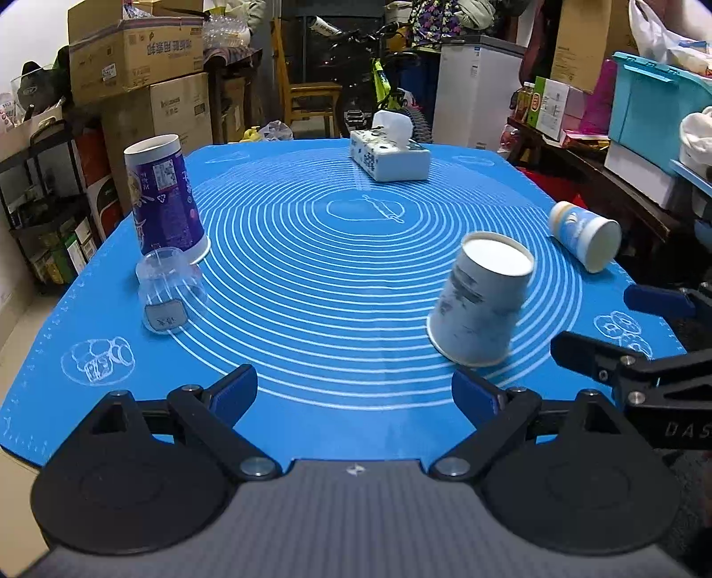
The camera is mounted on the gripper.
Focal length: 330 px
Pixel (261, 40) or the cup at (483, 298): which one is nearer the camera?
cup at (483, 298)
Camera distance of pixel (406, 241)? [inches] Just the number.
13.4
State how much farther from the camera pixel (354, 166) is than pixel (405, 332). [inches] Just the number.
10.6
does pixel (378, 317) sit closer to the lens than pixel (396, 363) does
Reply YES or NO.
NO
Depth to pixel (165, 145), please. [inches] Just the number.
8.9
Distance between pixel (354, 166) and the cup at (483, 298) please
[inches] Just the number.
15.4
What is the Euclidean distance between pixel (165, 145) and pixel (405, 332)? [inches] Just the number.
9.9
